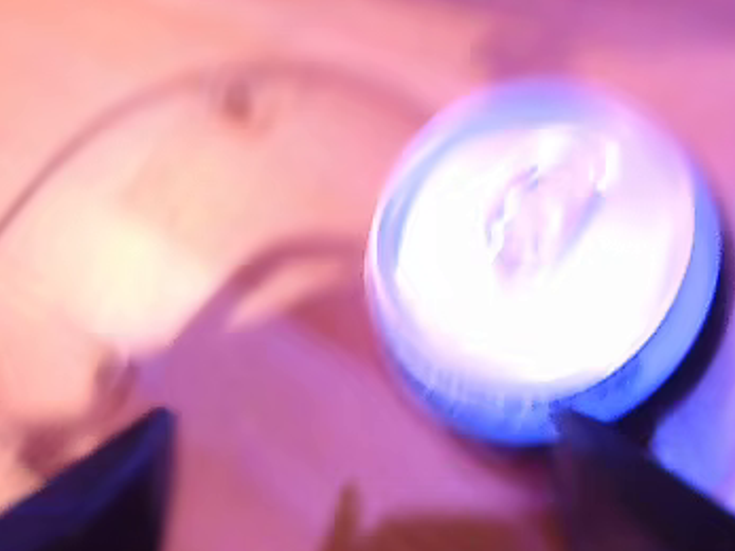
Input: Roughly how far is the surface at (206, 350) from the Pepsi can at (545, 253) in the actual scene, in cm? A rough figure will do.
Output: About 18 centimetres.
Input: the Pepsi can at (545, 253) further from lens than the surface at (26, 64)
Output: no
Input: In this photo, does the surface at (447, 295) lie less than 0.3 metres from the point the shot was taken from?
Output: yes
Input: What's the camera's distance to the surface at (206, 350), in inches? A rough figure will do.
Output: 12 inches.
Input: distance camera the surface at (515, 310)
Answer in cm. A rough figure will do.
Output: Estimated at 15 centimetres.
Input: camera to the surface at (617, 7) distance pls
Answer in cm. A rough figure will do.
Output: I'd estimate 30 centimetres.
